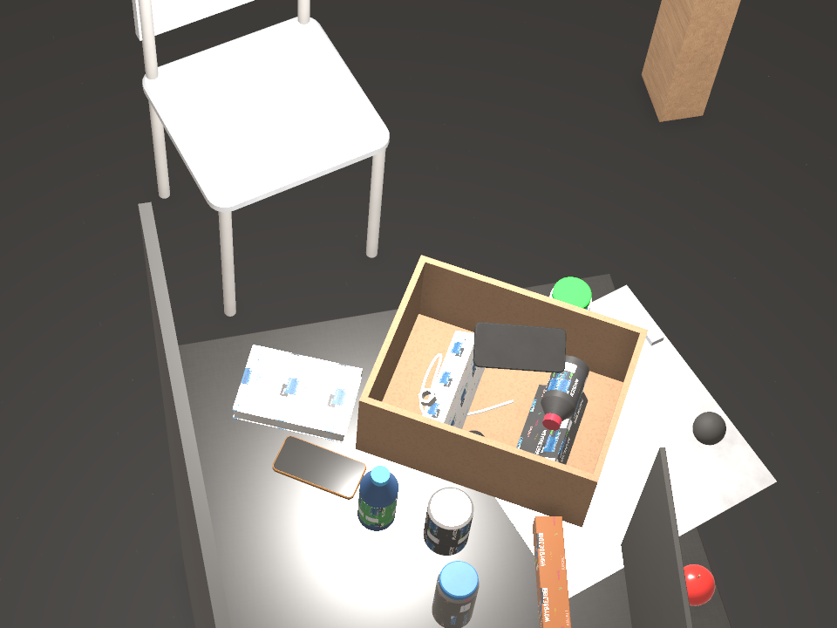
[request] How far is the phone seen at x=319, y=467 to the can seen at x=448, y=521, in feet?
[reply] 0.9
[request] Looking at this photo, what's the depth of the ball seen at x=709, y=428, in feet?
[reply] 9.6
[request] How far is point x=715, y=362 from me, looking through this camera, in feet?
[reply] 13.5
